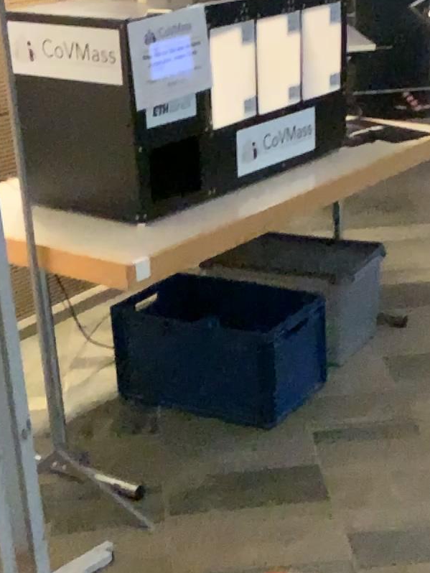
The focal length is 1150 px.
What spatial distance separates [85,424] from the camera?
3525mm

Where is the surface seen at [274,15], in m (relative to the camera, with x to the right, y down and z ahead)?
(0.17, -0.78, 3.37)

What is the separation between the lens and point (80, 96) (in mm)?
2979

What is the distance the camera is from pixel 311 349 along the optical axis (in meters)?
3.60

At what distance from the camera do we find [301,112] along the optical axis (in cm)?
356

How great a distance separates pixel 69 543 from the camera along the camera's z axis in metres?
2.91

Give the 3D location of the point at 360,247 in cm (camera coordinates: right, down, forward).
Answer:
(51, -14, 401)

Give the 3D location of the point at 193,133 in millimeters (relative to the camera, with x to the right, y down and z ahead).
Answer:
(-57, -413, 3147)

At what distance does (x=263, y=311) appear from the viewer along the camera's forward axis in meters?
3.67

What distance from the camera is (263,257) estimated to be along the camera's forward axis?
3994 millimetres

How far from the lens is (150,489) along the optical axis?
317 cm

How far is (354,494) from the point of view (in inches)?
121
